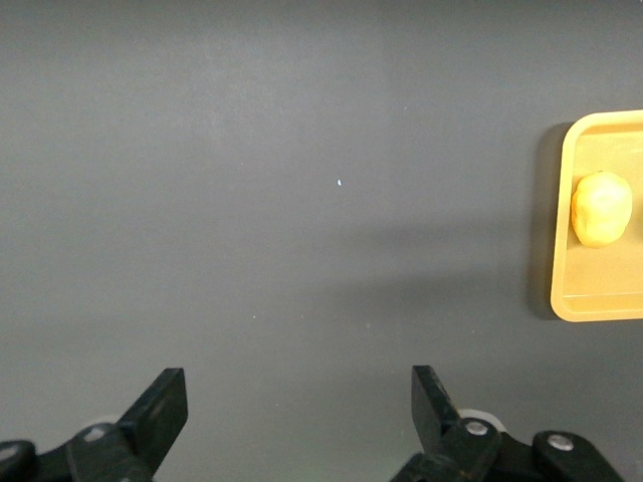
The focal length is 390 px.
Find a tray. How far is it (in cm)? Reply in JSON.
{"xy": [563, 300], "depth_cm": 50.8}
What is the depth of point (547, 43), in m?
0.456
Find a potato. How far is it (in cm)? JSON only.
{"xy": [602, 209], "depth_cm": 45.2}
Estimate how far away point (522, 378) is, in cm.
56.4
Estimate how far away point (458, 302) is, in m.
0.537
